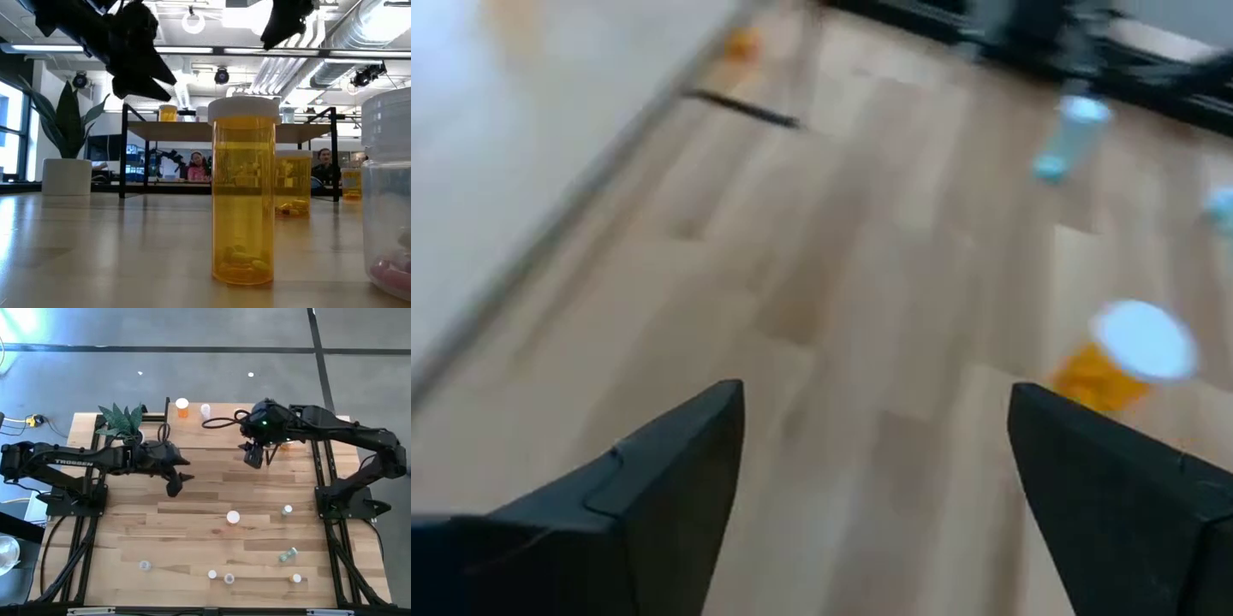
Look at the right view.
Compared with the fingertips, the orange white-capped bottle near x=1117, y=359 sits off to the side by 5 inches right.
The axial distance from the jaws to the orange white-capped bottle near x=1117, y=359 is 6 inches.
